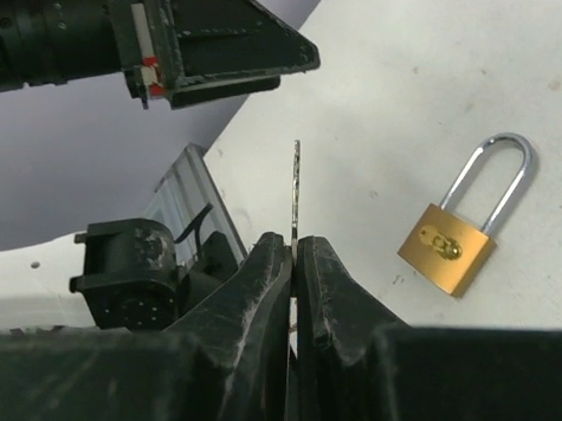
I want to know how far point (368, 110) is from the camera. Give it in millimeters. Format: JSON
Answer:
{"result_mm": 477}
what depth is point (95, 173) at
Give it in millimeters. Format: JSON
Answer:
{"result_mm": 703}
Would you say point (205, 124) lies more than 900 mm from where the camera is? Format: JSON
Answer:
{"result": false}
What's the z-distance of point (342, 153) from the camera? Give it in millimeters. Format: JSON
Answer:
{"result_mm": 481}
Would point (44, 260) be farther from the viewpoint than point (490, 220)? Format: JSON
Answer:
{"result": true}
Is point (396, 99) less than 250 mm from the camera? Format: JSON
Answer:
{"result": false}
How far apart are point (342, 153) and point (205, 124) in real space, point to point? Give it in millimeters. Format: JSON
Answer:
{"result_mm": 291}
